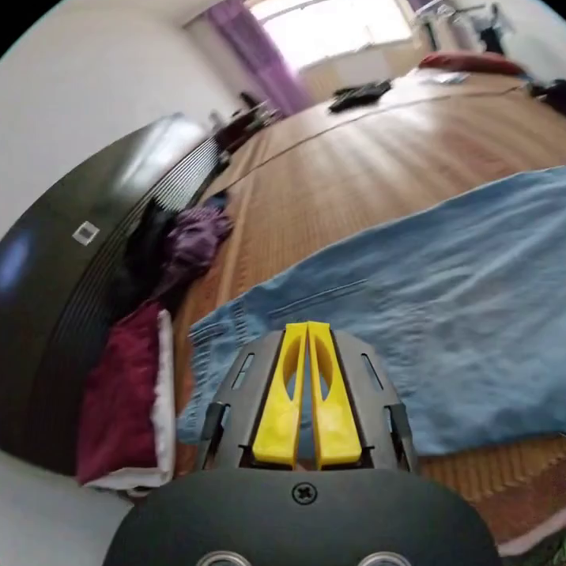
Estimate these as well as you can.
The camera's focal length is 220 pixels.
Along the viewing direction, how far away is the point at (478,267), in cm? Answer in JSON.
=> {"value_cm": 29.0}
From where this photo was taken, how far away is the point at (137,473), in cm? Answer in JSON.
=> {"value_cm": 32.4}
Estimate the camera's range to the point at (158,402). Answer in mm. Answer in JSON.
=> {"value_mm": 479}
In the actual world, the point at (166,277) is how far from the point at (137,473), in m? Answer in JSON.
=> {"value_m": 0.795}
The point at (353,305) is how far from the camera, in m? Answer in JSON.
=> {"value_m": 0.398}
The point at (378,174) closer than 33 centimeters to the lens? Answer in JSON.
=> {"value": false}
